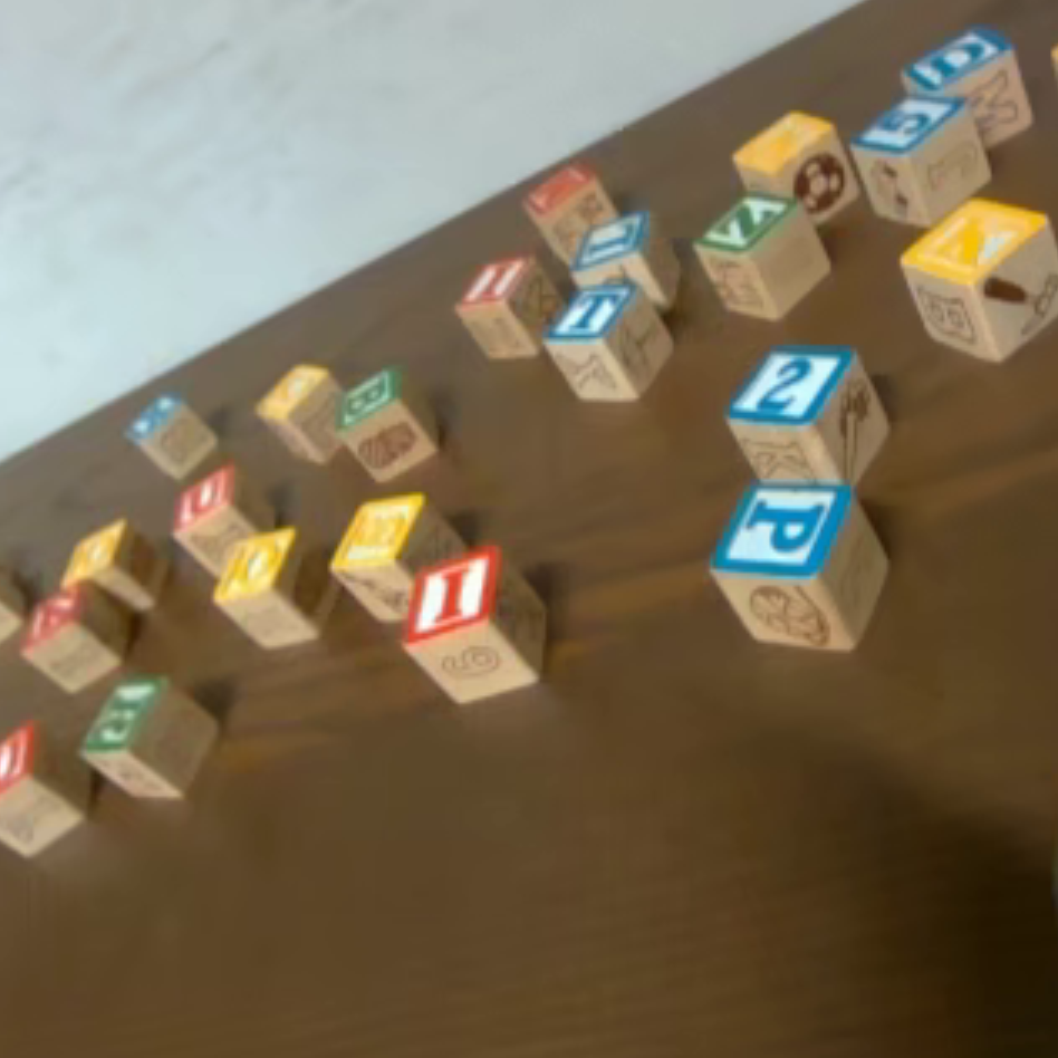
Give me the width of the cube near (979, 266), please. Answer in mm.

Looks like 42 mm.

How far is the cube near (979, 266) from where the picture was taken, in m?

About 0.297 m from the camera.

